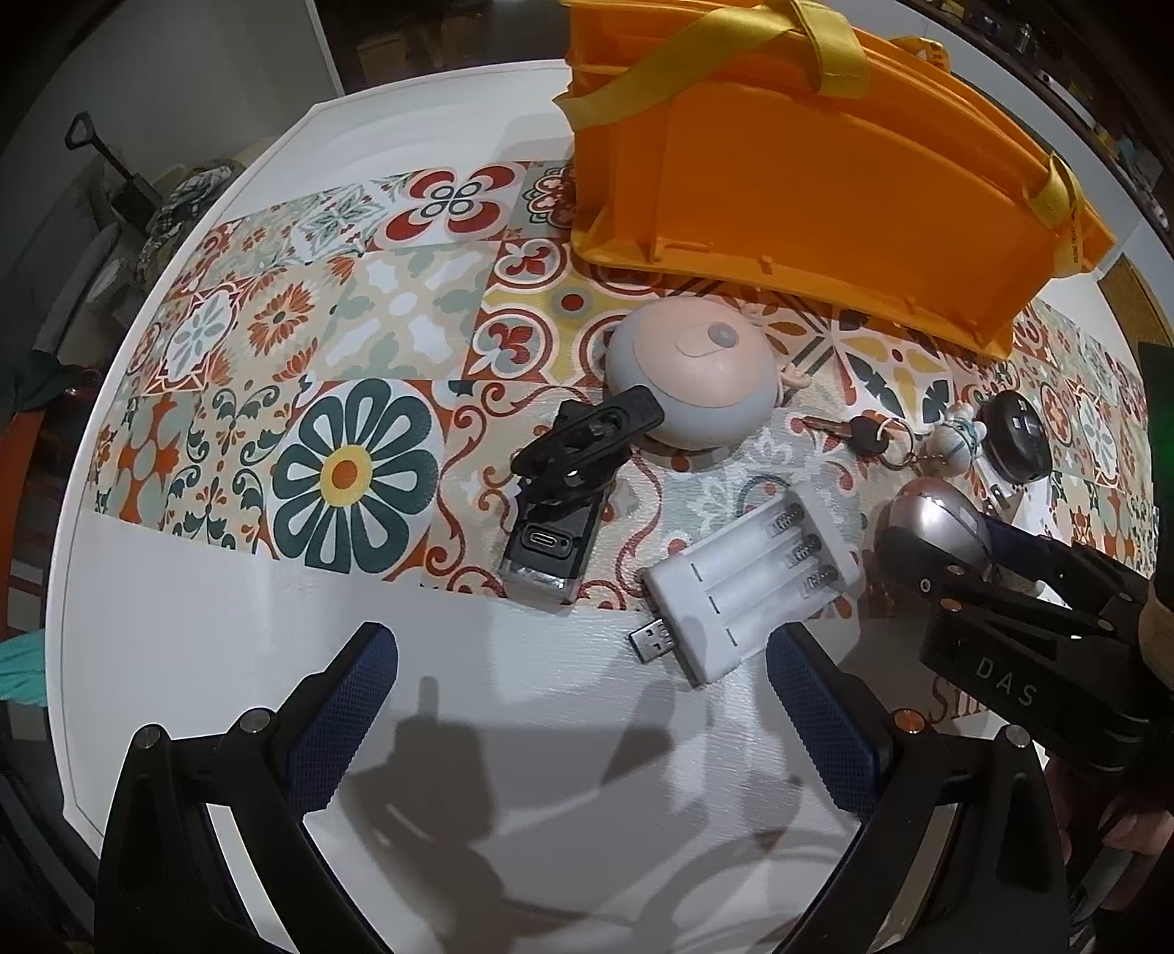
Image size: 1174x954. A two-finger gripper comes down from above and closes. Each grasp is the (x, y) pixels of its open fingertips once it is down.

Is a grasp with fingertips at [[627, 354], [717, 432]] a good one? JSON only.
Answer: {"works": false, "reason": "misses"}

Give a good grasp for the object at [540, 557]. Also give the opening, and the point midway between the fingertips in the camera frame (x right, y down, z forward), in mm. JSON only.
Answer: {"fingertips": [[463, 525], [696, 468]], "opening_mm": 85, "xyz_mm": [0, -1, 157]}

